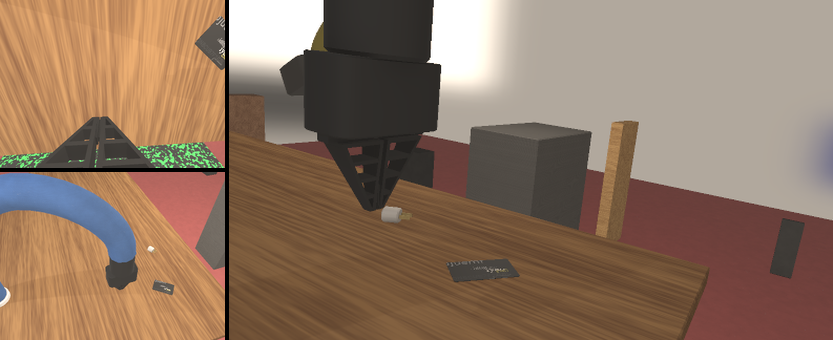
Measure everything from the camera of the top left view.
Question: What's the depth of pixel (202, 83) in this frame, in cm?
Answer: Depth: 24.9 cm.

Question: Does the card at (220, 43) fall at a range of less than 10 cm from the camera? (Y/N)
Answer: N

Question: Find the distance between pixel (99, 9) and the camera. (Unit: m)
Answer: 0.190 m, roughly.

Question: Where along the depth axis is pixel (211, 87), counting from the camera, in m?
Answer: That's 0.254 m.

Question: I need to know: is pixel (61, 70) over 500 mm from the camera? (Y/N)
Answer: N

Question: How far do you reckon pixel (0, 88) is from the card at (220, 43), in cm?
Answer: Estimated: 41.1 cm.

